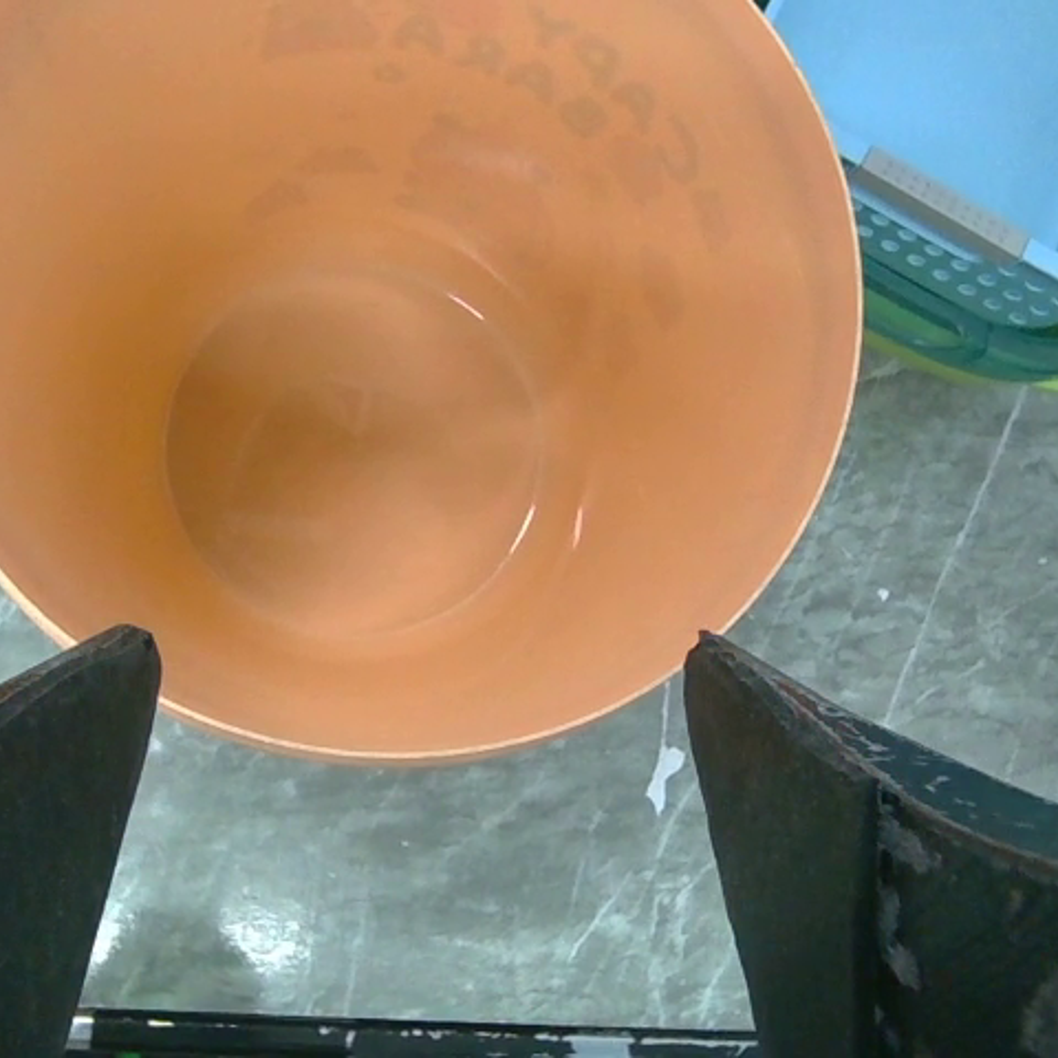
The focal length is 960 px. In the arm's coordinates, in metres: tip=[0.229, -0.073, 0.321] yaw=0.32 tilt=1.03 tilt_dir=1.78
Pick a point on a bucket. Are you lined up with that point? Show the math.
Bucket: pixel (371, 281)
Where the gripper would land if lowered straight down: (326, 657)
Offset right in the picture ≈ 0.016 m
Offset up in the picture ≈ 0.185 m
Picture right, in the arm's axes = (cos(yaw), sin(yaw)) = (cos(0.32), sin(0.32)) = (0.949, 0.315)
Picture up, in the arm's axes = (-sin(yaw), cos(yaw)) = (-0.315, 0.949)
Move = offset right × picture right + offset up × picture up = 0.016 × (0.949, 0.315) + 0.185 × (-0.315, 0.949) = (-0.043, 0.181) m
Goal = tip + move = (0.229, -0.073) + (-0.043, 0.181) = (0.186, 0.108) m
Distance to move = √((-0.043)² + 0.181²) = 0.186 m
Lined up (within 0.02 m)? 0.186 ≥ 0.02, so no
